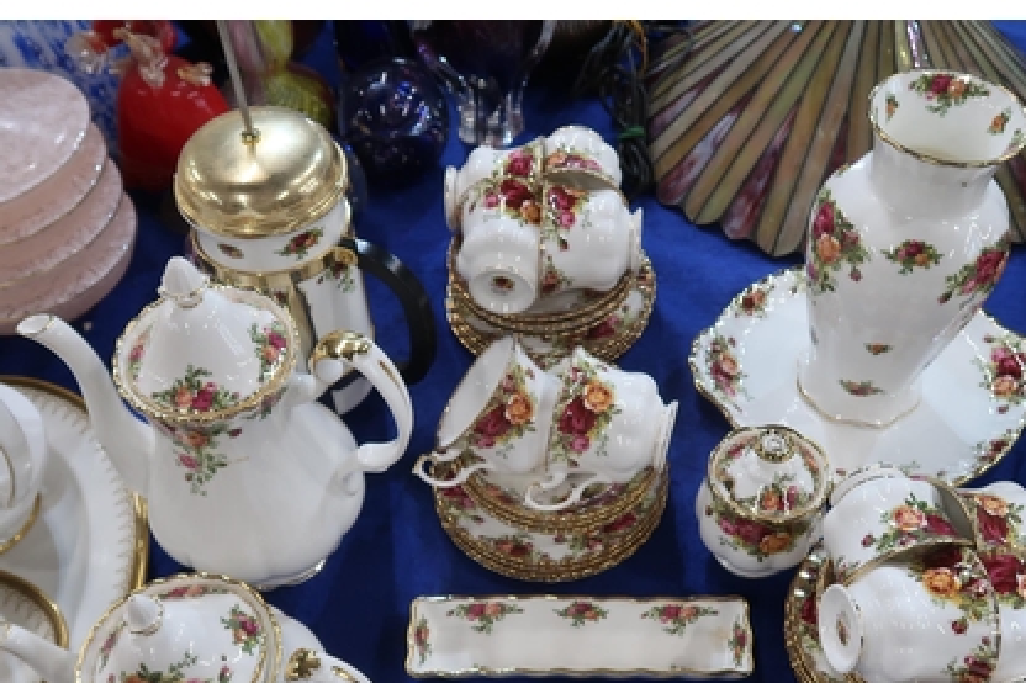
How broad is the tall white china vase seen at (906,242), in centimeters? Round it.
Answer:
12 centimeters.
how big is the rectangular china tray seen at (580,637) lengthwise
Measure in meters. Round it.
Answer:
0.21 meters.
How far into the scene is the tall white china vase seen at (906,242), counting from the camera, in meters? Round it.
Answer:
0.86 meters.
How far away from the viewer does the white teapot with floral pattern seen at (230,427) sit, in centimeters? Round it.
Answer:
79 centimeters.
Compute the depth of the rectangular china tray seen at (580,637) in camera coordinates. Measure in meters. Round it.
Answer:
0.92 meters.
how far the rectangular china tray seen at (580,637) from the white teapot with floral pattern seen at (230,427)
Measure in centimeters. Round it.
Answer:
26 centimeters.
